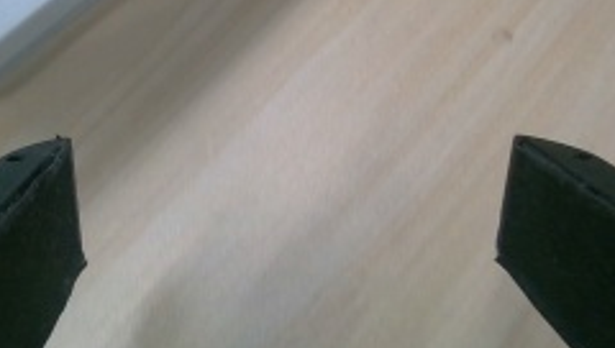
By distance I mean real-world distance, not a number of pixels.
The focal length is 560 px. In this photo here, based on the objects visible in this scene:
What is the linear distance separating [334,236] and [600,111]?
0.083m

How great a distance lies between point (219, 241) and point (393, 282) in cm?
4.3

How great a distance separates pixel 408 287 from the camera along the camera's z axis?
138 mm

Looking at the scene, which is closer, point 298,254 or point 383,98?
point 298,254

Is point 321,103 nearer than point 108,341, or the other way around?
point 108,341

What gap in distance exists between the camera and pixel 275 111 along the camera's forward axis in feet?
0.508

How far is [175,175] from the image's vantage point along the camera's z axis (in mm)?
144

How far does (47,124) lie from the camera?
0.147 meters

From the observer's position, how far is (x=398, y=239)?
143mm

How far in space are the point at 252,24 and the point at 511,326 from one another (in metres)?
0.106

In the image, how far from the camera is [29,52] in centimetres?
15.5

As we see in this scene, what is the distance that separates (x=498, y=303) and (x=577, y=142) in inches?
2.03

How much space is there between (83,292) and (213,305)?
0.032 m

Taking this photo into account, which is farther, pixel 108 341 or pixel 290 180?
pixel 290 180

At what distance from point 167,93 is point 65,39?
38mm

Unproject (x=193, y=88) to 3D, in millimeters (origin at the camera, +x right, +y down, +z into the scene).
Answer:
(-33, -25, 156)

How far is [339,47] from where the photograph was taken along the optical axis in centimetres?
16.5

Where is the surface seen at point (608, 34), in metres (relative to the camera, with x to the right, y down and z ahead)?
(0.089, -0.042, 0.174)

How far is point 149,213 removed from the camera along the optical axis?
14.0 cm

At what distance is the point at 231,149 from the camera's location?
14.9 cm

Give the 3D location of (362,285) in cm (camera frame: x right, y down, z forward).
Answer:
(1.3, 2.6, 13.7)
